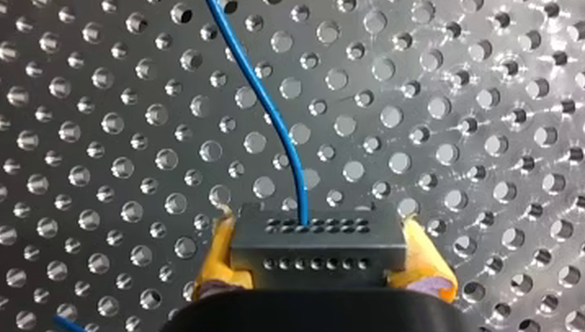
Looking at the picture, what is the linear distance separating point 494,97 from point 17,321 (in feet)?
0.771

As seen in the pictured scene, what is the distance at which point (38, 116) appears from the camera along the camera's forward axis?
22.5 centimetres

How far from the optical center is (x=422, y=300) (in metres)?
0.083

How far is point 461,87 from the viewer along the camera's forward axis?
205 millimetres

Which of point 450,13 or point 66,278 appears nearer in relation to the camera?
point 450,13

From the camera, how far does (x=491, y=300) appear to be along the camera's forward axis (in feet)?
0.685

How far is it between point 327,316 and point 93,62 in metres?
0.182

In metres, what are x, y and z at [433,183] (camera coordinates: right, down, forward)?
(0.061, 0.008, 0.210)

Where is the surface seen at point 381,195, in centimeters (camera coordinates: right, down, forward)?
(3.9, 1.3, 21.2)

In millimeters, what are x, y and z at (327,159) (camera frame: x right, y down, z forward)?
(15, -3, 213)

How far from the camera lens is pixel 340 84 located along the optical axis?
0.211 metres

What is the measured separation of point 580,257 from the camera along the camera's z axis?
204 millimetres

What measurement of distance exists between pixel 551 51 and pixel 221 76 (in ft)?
0.458

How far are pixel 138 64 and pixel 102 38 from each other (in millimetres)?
20

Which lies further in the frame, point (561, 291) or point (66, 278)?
point (66, 278)

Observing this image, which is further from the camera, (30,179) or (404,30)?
(30,179)

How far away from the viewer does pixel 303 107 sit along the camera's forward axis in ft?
0.695

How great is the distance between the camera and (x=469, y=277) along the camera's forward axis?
0.209m

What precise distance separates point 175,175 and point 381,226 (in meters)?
0.124

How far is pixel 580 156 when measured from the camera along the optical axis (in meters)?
0.202

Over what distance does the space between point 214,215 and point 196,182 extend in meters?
0.017
